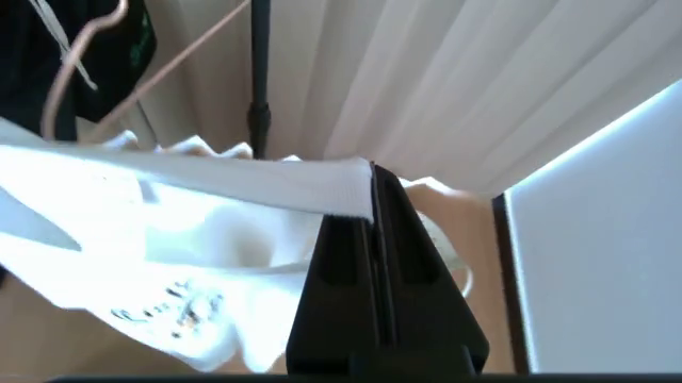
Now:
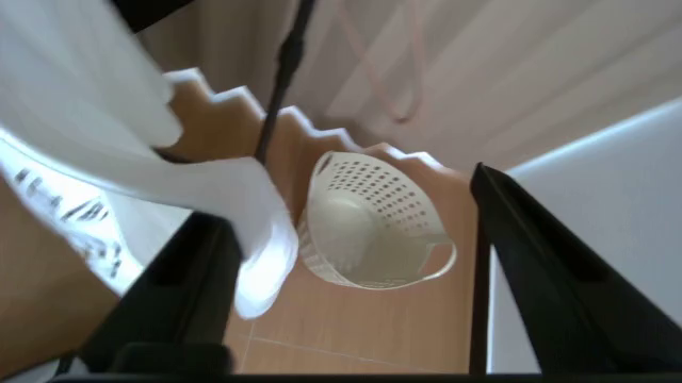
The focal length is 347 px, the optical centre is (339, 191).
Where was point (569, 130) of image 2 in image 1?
[567, 134]
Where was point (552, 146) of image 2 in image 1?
[554, 152]
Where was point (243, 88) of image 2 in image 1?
[244, 145]
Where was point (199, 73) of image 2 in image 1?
[201, 140]
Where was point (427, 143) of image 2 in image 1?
[427, 168]
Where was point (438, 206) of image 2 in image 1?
[452, 230]
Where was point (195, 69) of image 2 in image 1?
[196, 137]
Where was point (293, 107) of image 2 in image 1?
[294, 156]
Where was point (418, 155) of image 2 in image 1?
[424, 181]
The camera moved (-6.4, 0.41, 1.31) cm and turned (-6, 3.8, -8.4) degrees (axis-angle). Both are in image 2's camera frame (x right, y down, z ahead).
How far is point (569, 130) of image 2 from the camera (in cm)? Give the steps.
In image 1: (567, 134)
Lens distortion: small
Corrected for the turn = (567, 134) rotated by (6, -3.8, 8.4) degrees = (547, 131)
Parallax in x = 547 − 569 = -22 px
Pixels from centre = 547 − 339 = 208 px
Depth = (focal length × move right − pixels from centre × move ahead) ÷ parallax = (347 × (-6.4) − 208 × 1.31) ÷ (-22) = (-2220.8 − 272.48) ÷ (-22) = -2493.28 ÷ (-22) = 113.3 cm
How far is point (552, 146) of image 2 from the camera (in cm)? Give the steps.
In image 1: (554, 152)
Lens distortion: small
Corrected for the turn = (554, 152) rotated by (6, -3.8, 8.4) degrees = (532, 147)
Parallax in x = 532 − 552 = -20 px
Pixels from centre = 532 − 339 = 193 px
Depth = (focal length × move right − pixels from centre × move ahead) ÷ parallax = (347 × (-6.4) − 193 × 1.31) ÷ (-20) = (-2220.8 − 252.83) ÷ (-20) = -2473.63 ÷ (-20) = 123.7 cm
